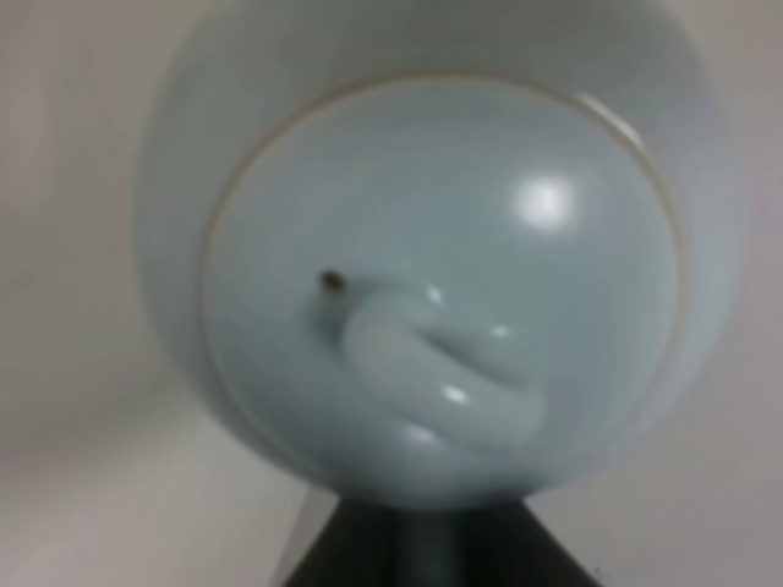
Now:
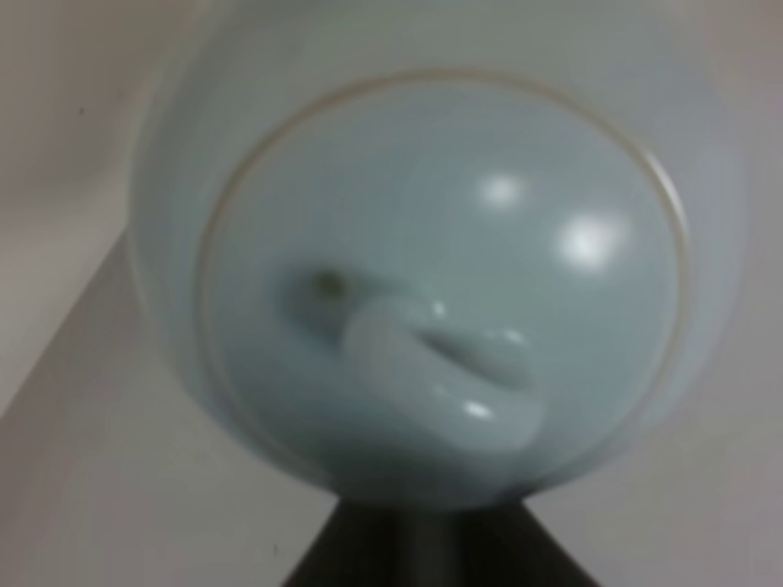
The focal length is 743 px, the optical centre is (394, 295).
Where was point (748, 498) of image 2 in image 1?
out of view
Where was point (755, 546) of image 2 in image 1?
out of view
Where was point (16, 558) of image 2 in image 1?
out of view
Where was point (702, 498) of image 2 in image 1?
out of view
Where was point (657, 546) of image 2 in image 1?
out of view
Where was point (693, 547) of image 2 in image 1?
out of view
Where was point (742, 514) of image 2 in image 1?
out of view
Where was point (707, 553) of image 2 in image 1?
out of view
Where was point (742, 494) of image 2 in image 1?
out of view
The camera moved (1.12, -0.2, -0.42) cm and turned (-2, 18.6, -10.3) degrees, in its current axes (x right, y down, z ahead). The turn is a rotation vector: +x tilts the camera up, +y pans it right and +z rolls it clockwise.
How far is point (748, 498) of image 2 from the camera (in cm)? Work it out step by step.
Same point in image 1: out of view, so can't triangulate
Estimated depth ≈ 28.5 cm
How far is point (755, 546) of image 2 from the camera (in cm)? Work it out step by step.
Same point in image 1: out of view, so can't triangulate
Estimated depth ≈ 28.7 cm
